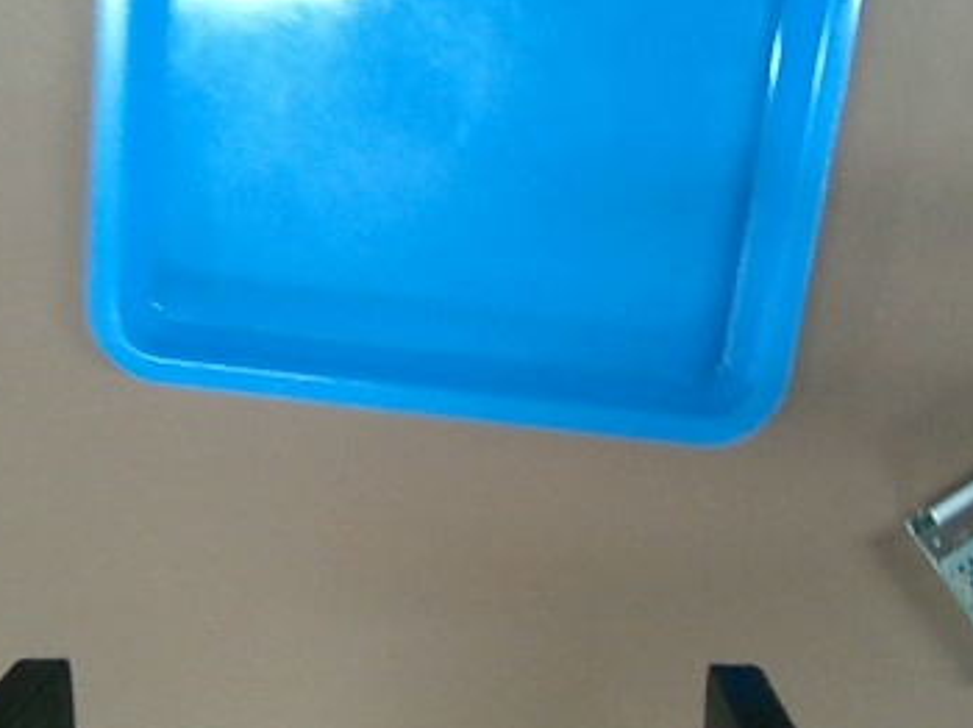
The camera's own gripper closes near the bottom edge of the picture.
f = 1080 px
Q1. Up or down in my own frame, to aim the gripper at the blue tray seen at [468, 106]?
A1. up

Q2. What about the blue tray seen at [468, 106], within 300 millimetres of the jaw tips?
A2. nope

